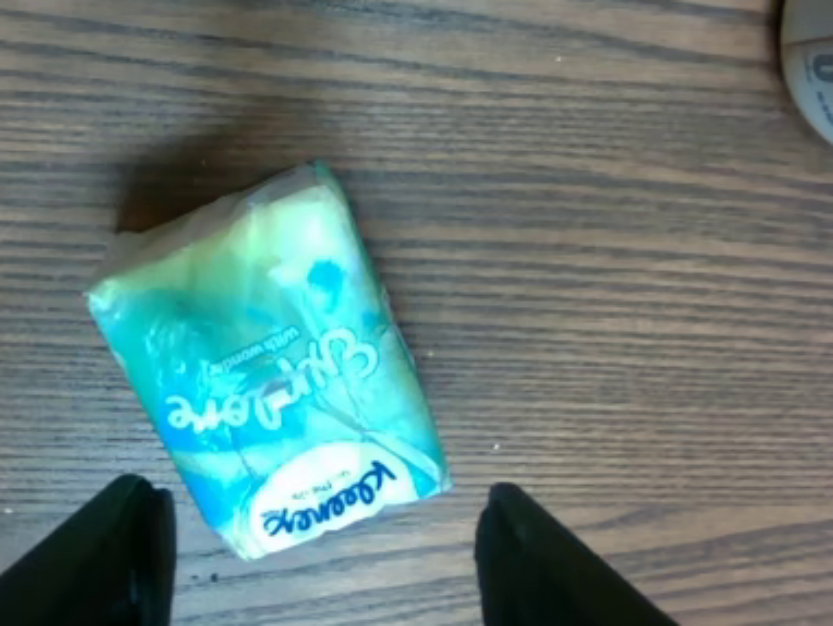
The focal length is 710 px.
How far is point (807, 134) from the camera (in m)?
0.16
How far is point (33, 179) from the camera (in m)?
0.15
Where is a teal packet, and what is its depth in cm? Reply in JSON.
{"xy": [236, 295], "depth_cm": 12.5}
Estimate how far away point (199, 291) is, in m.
0.12
